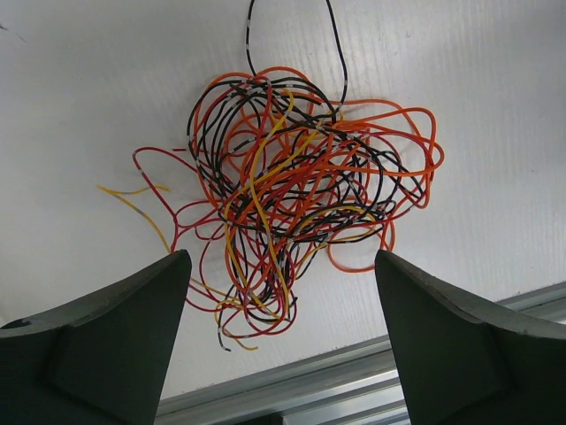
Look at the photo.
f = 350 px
Which one is more distant from the lens: the spot at pixel (475,248) or the spot at pixel (336,210)?
=> spot at pixel (475,248)
Of the two, the spot at pixel (518,160) and the spot at pixel (317,181), which is closest to the camera?
=> spot at pixel (317,181)
I need to know: is the spot at pixel (236,74) nearer the camera than the spot at pixel (301,286) is?
=> Yes
